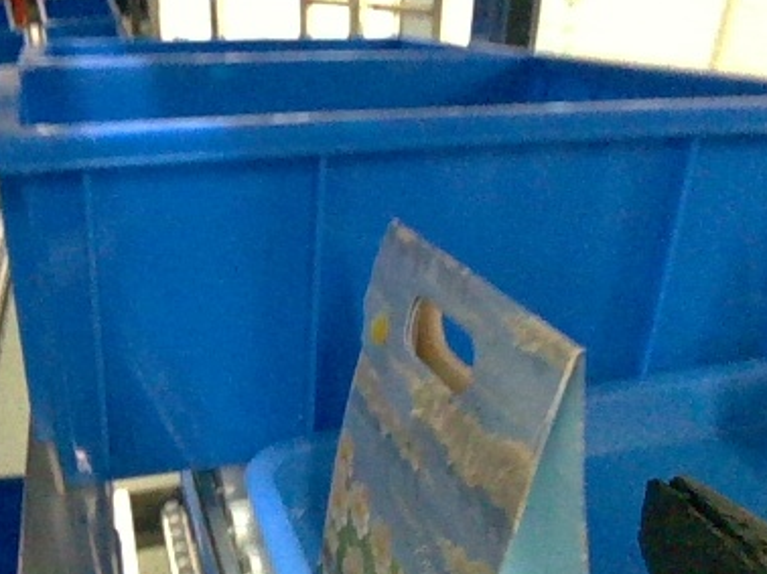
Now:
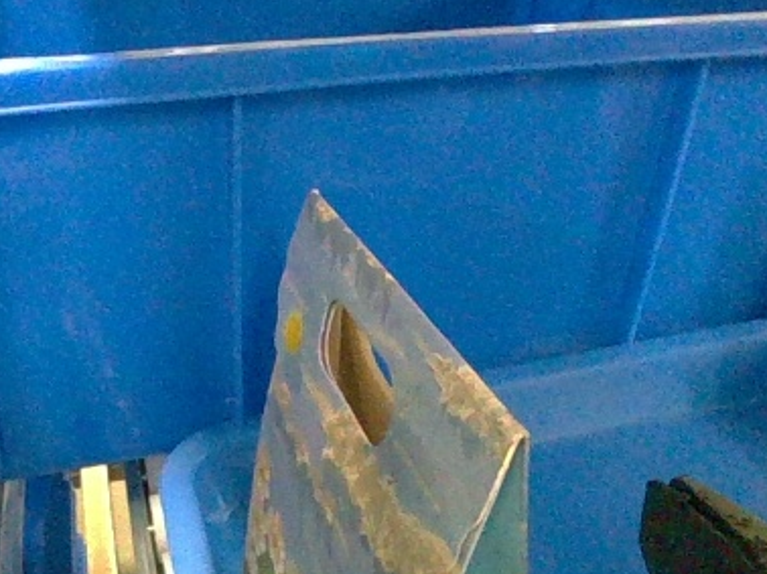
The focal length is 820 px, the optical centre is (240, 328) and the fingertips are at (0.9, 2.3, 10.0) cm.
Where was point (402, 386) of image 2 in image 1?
[481, 343]
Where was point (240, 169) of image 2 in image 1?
[322, 215]
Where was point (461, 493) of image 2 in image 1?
[533, 403]
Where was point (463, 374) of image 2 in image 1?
[532, 322]
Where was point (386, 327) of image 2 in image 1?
[466, 305]
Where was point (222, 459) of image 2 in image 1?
[295, 466]
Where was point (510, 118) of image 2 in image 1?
[537, 180]
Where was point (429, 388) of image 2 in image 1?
[504, 339]
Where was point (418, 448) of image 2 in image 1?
[497, 383]
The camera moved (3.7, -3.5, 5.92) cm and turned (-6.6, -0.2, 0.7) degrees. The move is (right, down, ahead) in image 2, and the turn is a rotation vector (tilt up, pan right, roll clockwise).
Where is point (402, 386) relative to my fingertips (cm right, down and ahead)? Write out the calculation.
In image 1: (481, 343)
Lens distortion: small
Corrected for the turn = (481, 343) rotated by (6.6, 0.2, -0.7) degrees = (485, 245)
Parallax in y = 245 - 386 = -141 px
Pixels from centre = 245 - 328 = -83 px
Depth = (focal length * move down - pixels from centre * move ahead) / parallax = (820 * (-3.5) - (-83) * 5.92) / (-141) = (-2870 - (-491.36)) / (-141) = -2378.64 / (-141) = 16.9 cm
Right of the camera = (x - centre x) * depth / focal length = (402 - 240) * 16.9 / 820 = 3.3 cm
Down from the camera = (y - centre y) * depth / focal length = (386 - 328) * 16.9 / 820 = 1.2 cm
From the fingertips = (right, down, depth) - fingertips = (3.3, 1.2, 16.9) - (0.9, 2.3, 10.0) = (2.4, -1.1, 6.9) cm
Between the fingers? no
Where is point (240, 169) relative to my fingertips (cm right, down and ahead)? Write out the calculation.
In image 1: (322, 215)
Lens distortion: small
Corrected for the turn = (322, 215) rotated by (6.6, 0.2, -0.7) degrees = (325, 116)
Parallax in x = 325 - 240 = 85 px
Pixels from centre = 325 - 240 = 85 px
Depth = (focal length * move right - pixels from centre * move ahead) / parallax = (820 * 3.7 - 85 * 5.92) / 85 = (3034 - 503.2) / 85 = 2530.8 / 85 = 29.8 cm
Right of the camera = (x - centre x) * depth / focal length = (240 - 240) * 29.8 / 820 = 0.0 cm
Down from the camera = (y - centre y) * depth / focal length = (169 - 328) * 29.8 / 820 = -5.8 cm
From the fingertips = (right, down, depth) - fingertips = (0.0, -5.8, 29.8) - (0.9, 2.3, 10.0) = (-0.9, -8.1, 19.8) cm
Between the fingers? no
